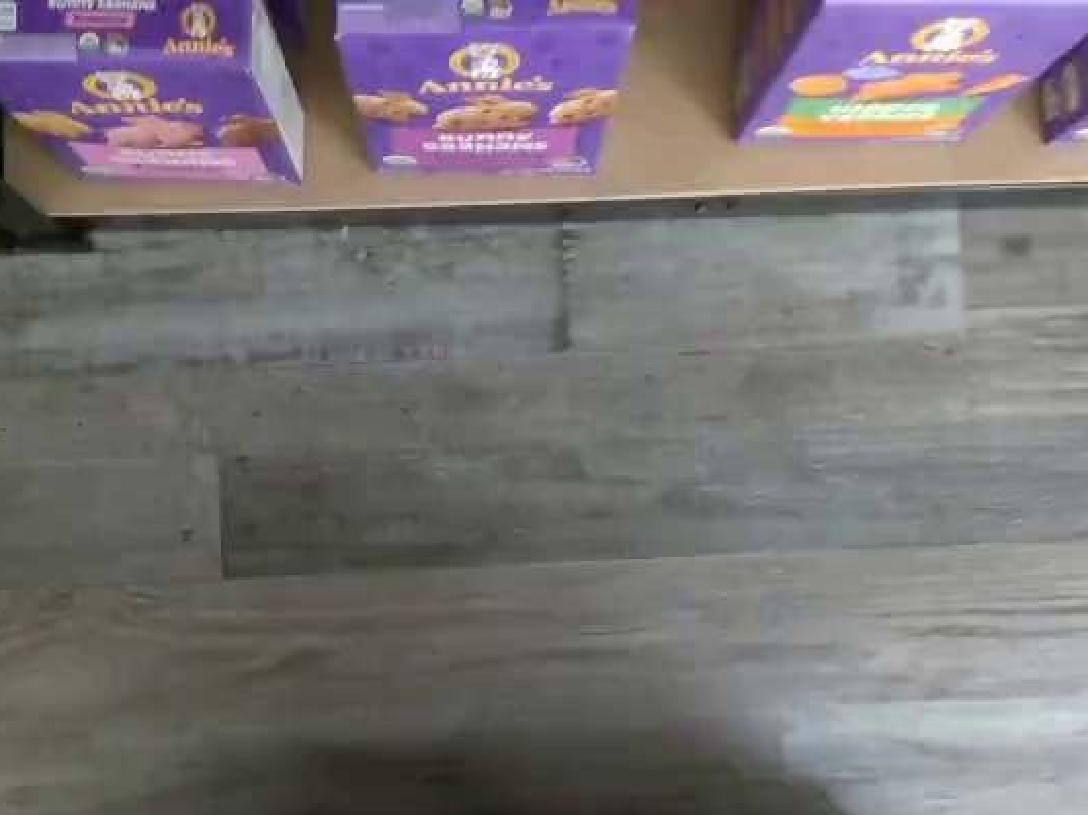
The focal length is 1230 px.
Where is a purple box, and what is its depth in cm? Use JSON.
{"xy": [470, 87], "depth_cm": 63.2}
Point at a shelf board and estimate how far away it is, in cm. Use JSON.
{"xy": [671, 144], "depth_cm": 77.2}
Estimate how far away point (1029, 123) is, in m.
0.764
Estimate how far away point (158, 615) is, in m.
0.830
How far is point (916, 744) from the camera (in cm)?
80.7
